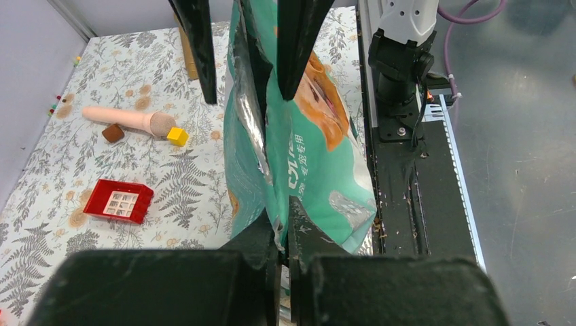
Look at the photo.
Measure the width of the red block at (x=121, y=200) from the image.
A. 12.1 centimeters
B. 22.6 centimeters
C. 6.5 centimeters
C
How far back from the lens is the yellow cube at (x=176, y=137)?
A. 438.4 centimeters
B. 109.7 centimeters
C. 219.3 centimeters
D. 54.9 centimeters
D
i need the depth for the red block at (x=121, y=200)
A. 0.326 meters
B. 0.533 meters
B
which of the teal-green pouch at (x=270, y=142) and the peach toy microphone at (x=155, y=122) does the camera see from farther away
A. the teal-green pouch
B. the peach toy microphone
B
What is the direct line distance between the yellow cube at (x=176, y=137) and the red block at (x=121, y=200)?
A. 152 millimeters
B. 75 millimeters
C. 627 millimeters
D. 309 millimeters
A
